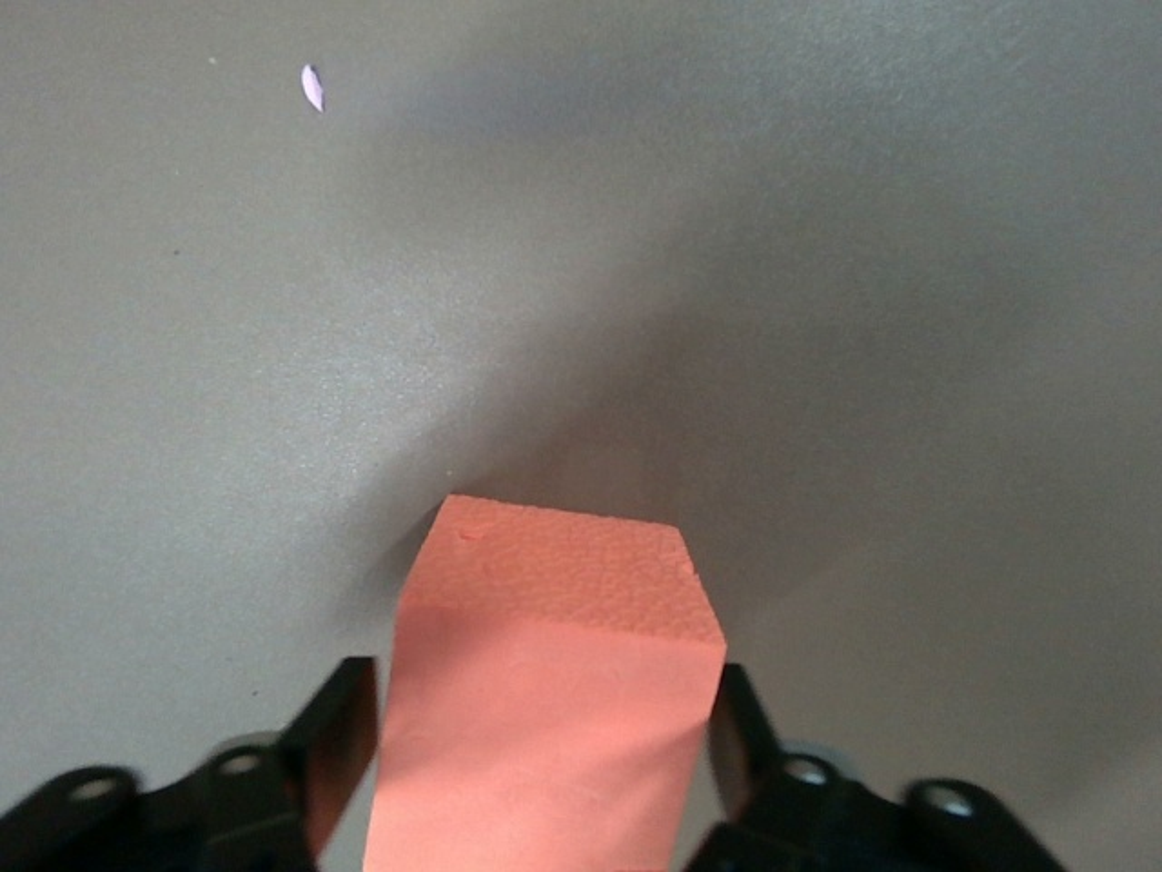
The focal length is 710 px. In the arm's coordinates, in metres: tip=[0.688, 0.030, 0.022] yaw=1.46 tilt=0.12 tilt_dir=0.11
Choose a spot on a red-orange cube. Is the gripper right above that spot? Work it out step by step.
Red-orange cube: at (547, 702)
Going straight down, the gripper lands at: (542, 710)
Gap right in the image ≈ 0.003 m
Gap up in the image ≈ 0.021 m
Image right, in the arm's axes = (cos(yaw), sin(yaw)) = (cos(1.46), sin(1.46)) = (0.111, 0.994)
Image up, in the arm's axes = (-sin(yaw), cos(yaw)) = (-0.994, 0.111)
Move = gap right × image right + gap up × image up = 0.003 × (0.111, 0.994) + 0.021 × (-0.994, 0.111) = (-0.021, 0.005) m
Goal = tip + move = (0.688, 0.030) + (-0.021, 0.005) = (0.667, 0.035) m
Length of the move = √((-0.021)² + 0.005²) = 0.022 m
Lined up (within 0.02 m)? 0.022 ≥ 0.02, so no
